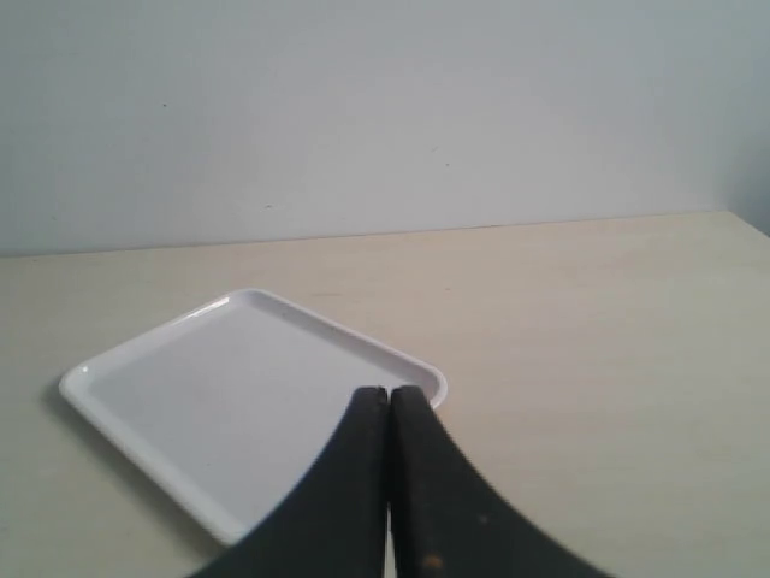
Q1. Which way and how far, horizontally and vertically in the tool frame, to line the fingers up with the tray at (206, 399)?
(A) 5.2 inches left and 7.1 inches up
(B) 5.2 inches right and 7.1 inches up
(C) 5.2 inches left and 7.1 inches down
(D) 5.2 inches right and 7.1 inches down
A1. C

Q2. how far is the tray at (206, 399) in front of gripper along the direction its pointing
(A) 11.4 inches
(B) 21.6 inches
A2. A

